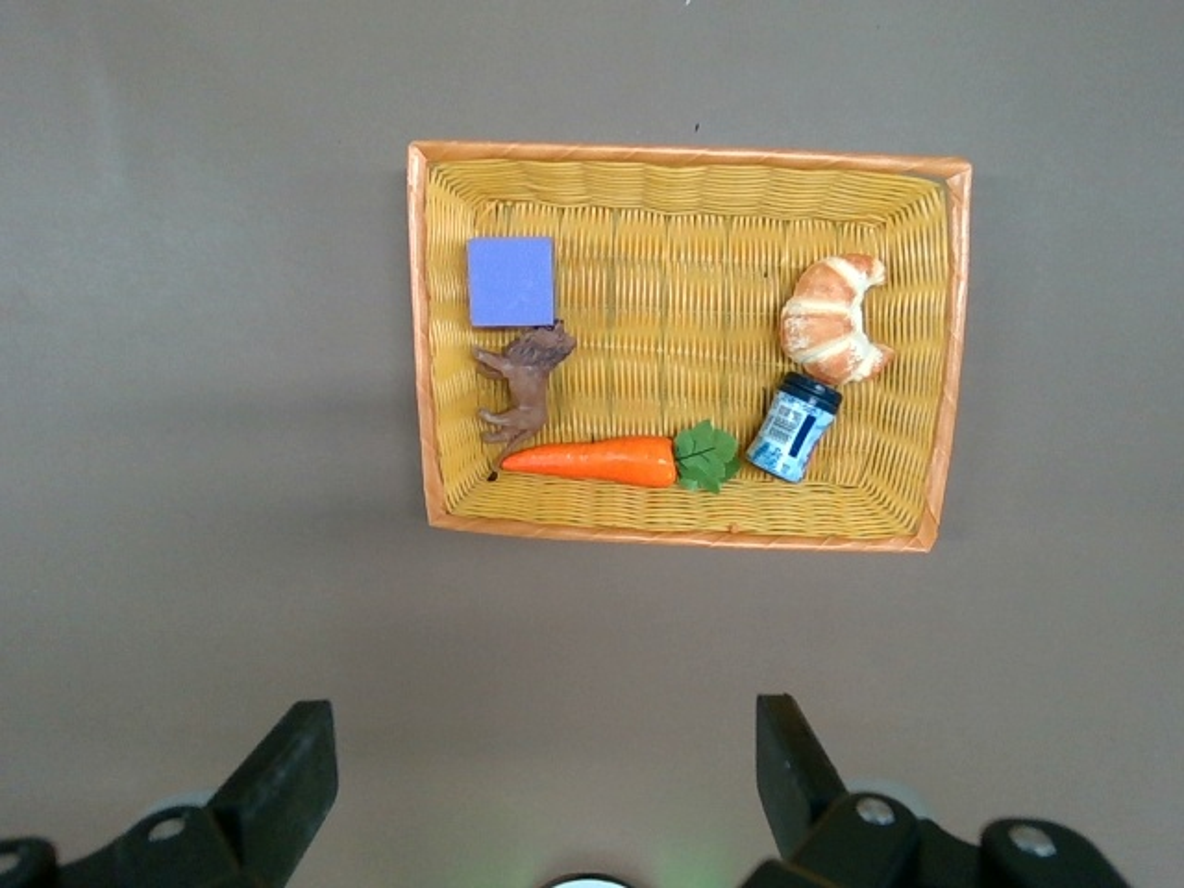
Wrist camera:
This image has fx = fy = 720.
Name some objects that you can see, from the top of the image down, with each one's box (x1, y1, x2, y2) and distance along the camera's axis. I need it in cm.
1. yellow wicker basket: [409, 142, 971, 551]; 56.6 cm
2. blue square block: [468, 237, 555, 327]; 50.9 cm
3. croissant: [781, 253, 894, 385]; 52.8 cm
4. brown animal figurine: [474, 320, 577, 466]; 55.6 cm
5. blue jar: [746, 372, 842, 483]; 54.4 cm
6. orange carrot: [501, 437, 679, 488]; 56.7 cm

